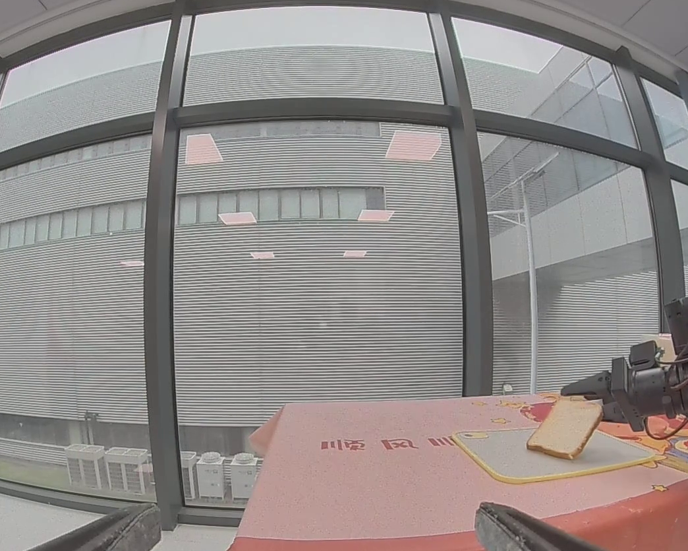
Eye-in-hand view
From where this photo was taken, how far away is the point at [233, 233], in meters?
1.612 meters
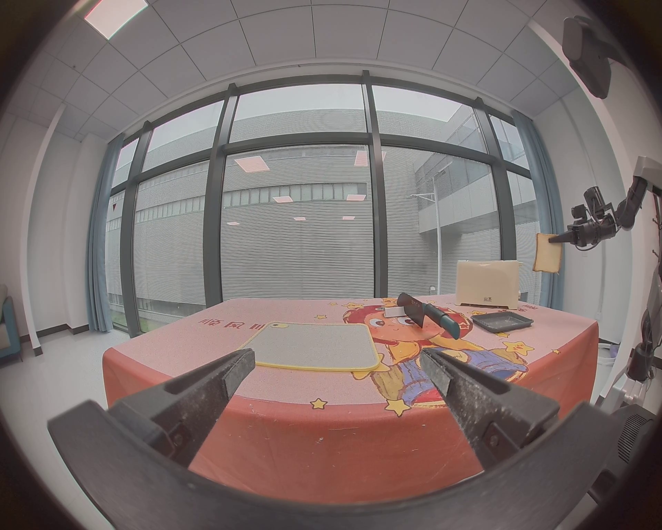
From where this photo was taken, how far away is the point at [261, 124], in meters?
1.481 meters
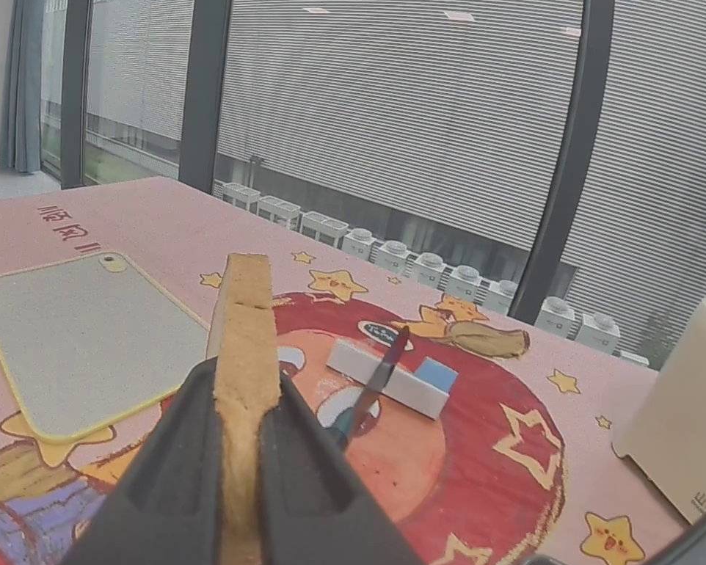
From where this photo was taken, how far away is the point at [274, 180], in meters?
1.589 meters
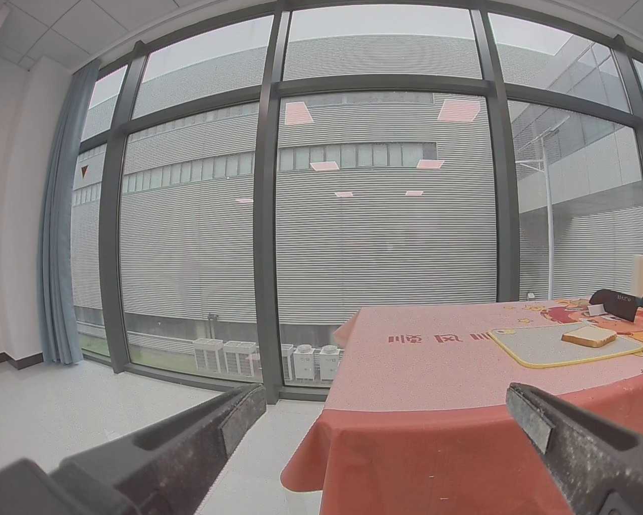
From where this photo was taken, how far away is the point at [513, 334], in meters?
0.423 meters
